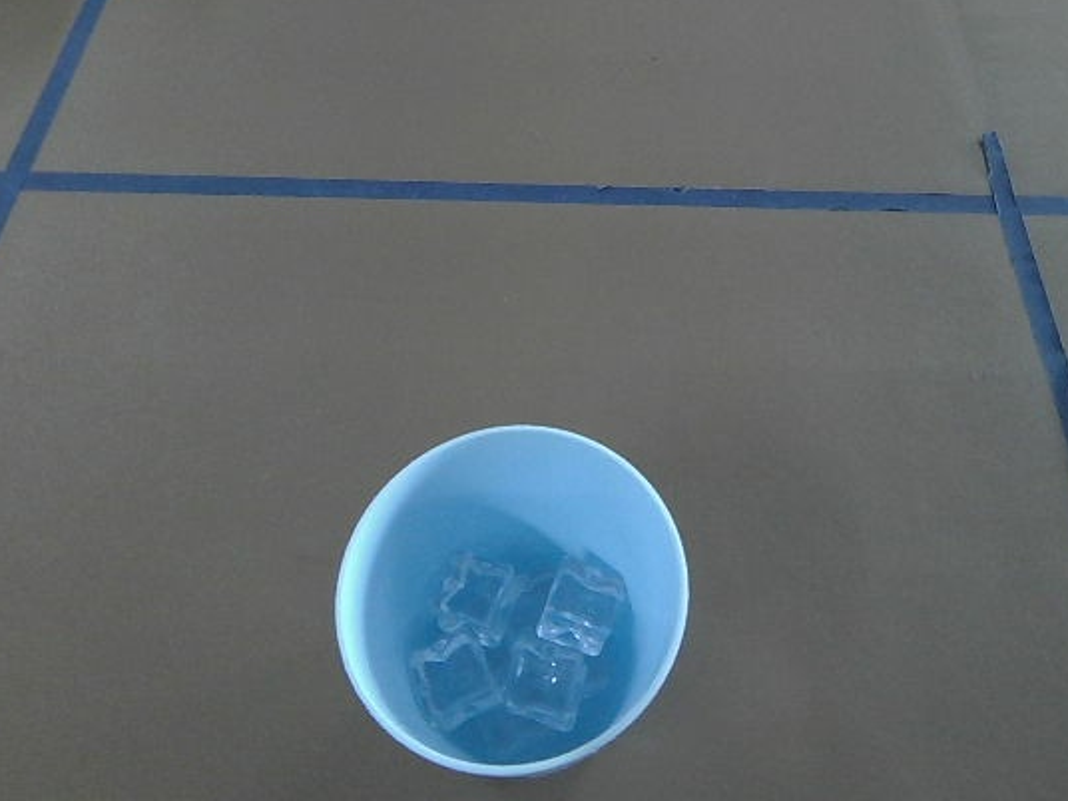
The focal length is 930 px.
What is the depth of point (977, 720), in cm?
27.0
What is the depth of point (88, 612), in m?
0.279
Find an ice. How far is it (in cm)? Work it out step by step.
Position in the image: (586, 592)
Edge pixels: (569, 646), (600, 560)
Span in the image = sqrt((600 - 569)^2 + (646 - 560)^2) = 91 px
Real span ≈ 2.4 cm
Distance from the camera = focal length * real span / span in the image = 930 * 2.4 / 91 = 24.5 cm
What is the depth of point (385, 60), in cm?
41.4
